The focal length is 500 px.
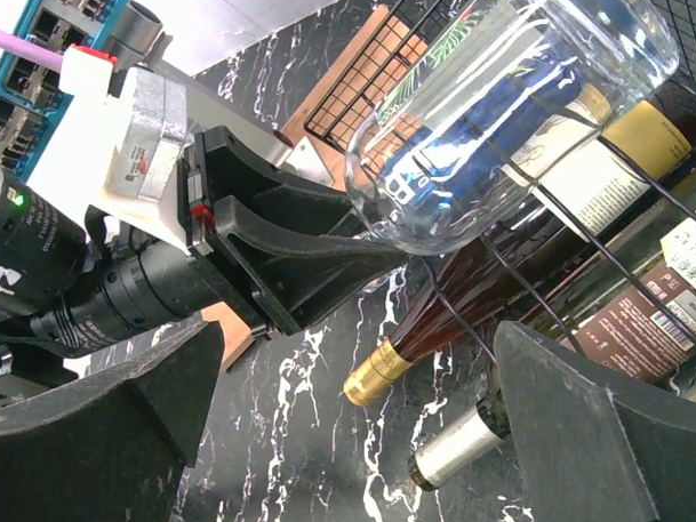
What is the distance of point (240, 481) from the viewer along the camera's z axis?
21.70 inches

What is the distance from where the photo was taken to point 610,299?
259 mm

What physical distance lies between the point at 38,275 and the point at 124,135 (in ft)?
0.31

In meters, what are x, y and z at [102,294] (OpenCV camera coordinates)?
(-0.129, 0.017, 0.263)

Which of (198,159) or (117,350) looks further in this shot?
(117,350)

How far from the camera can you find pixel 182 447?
0.12 m

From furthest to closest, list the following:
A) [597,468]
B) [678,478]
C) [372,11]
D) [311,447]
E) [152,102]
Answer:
[372,11]
[311,447]
[152,102]
[597,468]
[678,478]

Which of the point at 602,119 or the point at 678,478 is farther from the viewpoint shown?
the point at 602,119

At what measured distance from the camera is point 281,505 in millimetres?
498

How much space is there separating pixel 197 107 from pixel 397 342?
0.975ft

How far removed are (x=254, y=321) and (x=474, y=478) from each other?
0.22 meters

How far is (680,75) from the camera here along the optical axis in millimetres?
270

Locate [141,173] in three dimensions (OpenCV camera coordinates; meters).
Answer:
(-0.082, -0.035, 0.200)

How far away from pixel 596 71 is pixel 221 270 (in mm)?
193

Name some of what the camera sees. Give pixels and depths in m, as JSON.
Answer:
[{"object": "gold-capped bottle", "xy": [376, 379], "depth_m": 0.398}]

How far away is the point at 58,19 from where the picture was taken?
298mm

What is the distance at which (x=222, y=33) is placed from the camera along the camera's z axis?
2.698 ft

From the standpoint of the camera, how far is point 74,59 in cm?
21.1
